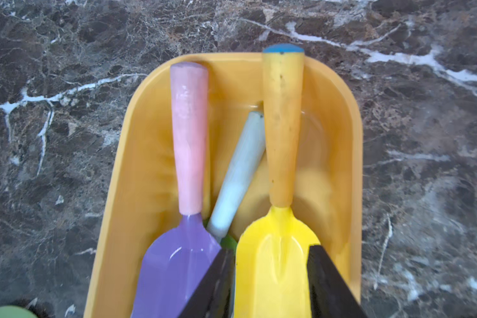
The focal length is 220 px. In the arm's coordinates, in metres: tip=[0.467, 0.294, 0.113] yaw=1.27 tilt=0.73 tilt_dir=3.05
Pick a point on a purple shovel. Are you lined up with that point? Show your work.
Purple shovel: at (180, 255)
Spot straight below the gripper: (287, 229)
Offset right in the image ≈ -0.074 m
Offset up in the image ≈ -0.014 m
Image right, in the arm's axes = (cos(yaw), sin(yaw)) = (cos(1.27), sin(1.27)) = (0.296, 0.955)
Image up, in the arm's axes = (-sin(yaw), cos(yaw)) = (-0.955, 0.296)
Move = offset right · image right + offset up · image up = -0.074 · (0.296, 0.955) + (-0.014) · (-0.955, 0.296) = (-0.009, -0.075) m
Target = tip + move = (0.467, 0.294) + (-0.009, -0.075) = (0.458, 0.219) m
Length of the move = √((-0.009)² + (-0.075)²) = 0.076 m
Lined up (within 0.02 m)? 0.076 ≥ 0.02, so no
